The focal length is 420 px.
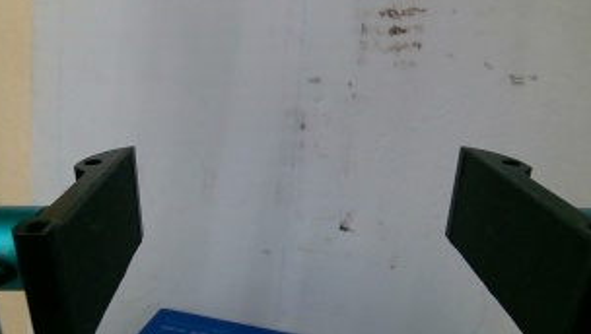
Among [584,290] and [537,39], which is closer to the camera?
[584,290]

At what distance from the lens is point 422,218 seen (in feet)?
0.962

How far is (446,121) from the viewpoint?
11.14 inches

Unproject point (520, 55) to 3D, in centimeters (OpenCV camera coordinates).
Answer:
(13.9, -7.0, 27.4)

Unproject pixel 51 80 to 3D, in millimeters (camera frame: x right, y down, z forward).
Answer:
(-184, -65, 301)

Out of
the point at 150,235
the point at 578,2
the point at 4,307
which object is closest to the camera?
the point at 578,2

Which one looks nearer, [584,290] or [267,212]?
[584,290]

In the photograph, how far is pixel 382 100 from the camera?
0.284 meters

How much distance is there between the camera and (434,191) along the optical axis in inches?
11.42

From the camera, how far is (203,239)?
308 millimetres

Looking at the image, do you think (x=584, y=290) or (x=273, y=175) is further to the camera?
(x=273, y=175)

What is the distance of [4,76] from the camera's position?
32.4cm

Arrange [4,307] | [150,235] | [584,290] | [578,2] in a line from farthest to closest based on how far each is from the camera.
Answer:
[4,307] > [150,235] > [578,2] > [584,290]

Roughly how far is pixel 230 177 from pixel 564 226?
0.243 meters

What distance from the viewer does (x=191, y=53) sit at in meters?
0.290

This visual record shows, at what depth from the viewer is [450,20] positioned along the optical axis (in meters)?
0.274

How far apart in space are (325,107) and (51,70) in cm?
20.6

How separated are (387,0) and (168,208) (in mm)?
209

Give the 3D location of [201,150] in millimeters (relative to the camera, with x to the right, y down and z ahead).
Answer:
(-68, -12, 299)

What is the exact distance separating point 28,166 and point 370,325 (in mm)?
297

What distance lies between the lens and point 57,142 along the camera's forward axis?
308 mm

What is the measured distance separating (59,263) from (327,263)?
0.250 m

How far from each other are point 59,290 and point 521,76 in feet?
0.939
